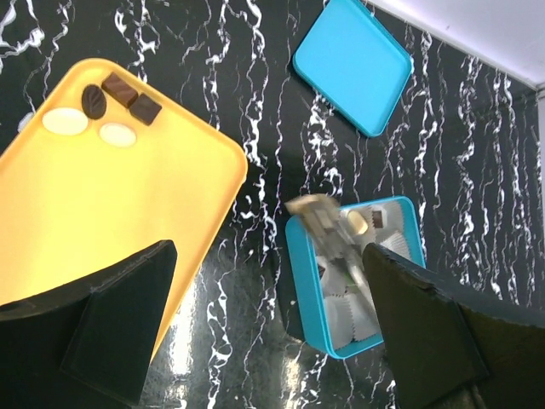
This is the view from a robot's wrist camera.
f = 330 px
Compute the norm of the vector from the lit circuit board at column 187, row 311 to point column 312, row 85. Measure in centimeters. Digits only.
Lit circuit board not found

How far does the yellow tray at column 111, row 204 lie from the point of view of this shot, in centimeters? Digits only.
35.9

